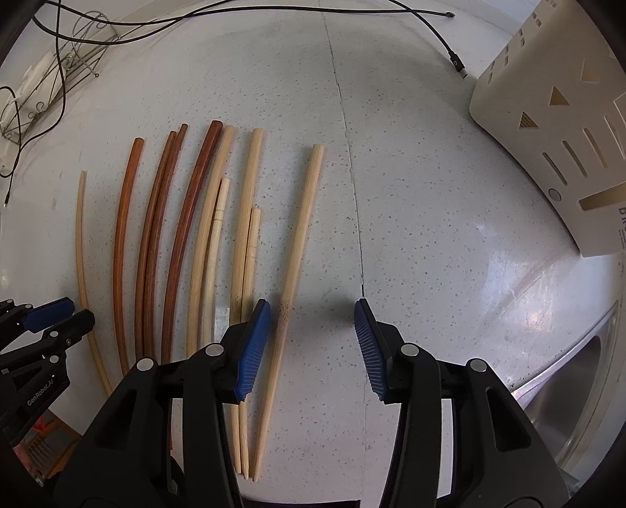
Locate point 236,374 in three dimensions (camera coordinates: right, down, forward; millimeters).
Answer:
(-25, 42, 69)

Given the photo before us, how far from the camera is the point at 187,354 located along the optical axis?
0.404 feet

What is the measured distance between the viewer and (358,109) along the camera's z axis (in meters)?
0.143

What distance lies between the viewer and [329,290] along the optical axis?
0.133 m

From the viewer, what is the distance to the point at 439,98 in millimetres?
145

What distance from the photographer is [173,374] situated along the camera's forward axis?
0.067 meters

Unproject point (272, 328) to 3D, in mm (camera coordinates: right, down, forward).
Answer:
(-22, 46, 130)

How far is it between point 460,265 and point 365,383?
9.5cm

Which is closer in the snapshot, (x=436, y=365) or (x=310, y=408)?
(x=436, y=365)

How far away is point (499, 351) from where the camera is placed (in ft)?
0.419

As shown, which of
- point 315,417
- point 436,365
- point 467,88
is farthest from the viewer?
point 467,88

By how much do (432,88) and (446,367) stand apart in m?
0.196

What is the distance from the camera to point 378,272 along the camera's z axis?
0.133 m

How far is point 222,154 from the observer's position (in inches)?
5.30

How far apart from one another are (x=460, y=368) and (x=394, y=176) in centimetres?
11.3

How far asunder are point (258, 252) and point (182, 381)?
8.4cm

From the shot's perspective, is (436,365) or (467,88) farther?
(467,88)

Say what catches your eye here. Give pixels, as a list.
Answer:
- cream holder (556, 129)
